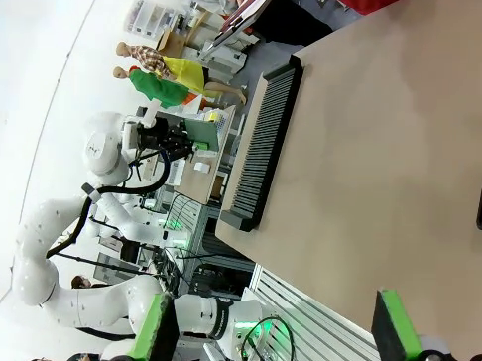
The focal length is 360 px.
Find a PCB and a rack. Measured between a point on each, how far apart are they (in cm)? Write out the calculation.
PCB: pixel (205, 133), depth ≈ 98.5 cm
Rack: pixel (262, 141), depth ≈ 97.0 cm
Difference in the image plane ≈ 16.2 cm
Depth difference = 98.5 - 97.0 = 1.5 cm
Distance = √(difference in the image plane² + depth difference²) = √(16.2² + 1.5²) = 16.3 cm
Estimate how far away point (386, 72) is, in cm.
59.7
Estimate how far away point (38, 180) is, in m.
4.47
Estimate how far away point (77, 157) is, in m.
4.72
